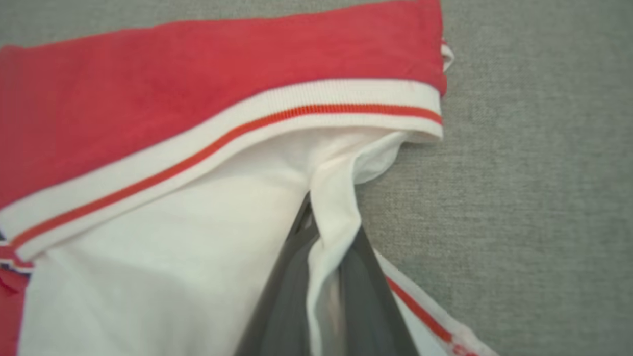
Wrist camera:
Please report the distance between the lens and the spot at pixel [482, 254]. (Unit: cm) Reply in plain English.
The spot at pixel [482, 254] is at a depth of 8.8 centimeters.
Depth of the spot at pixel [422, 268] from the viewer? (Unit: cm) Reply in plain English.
Measured from the camera, the spot at pixel [422, 268] is 8.8 centimeters away.
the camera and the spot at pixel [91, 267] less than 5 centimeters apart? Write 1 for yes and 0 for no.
0
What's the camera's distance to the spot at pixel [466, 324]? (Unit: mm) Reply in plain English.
The camera is separated from the spot at pixel [466, 324] by 83 millimeters.
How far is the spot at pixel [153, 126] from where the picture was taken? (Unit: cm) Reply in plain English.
The range from the camera to the spot at pixel [153, 126] is 10.8 centimeters.
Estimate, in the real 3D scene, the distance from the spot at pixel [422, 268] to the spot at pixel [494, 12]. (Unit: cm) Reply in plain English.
From the spot at pixel [422, 268] to the spot at pixel [494, 12] it is 12.2 centimeters.
